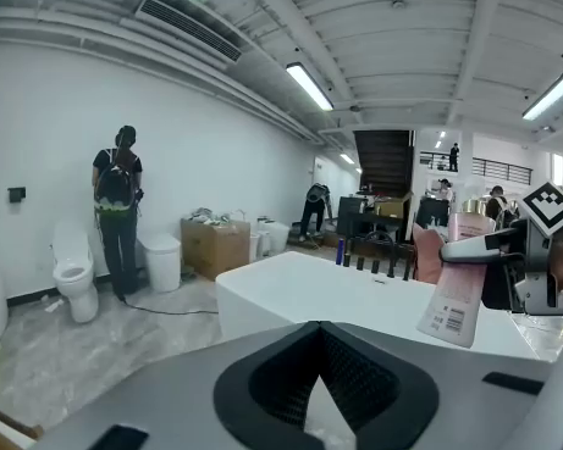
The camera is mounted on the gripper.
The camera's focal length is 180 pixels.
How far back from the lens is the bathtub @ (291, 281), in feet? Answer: 3.3ft
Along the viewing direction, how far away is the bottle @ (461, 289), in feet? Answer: 0.5ft
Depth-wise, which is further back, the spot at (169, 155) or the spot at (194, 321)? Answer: the spot at (169, 155)
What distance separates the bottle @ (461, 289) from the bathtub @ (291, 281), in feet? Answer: 2.9ft
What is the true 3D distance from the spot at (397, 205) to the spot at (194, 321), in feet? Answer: 11.9ft
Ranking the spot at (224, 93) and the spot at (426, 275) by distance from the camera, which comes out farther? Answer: the spot at (224, 93)
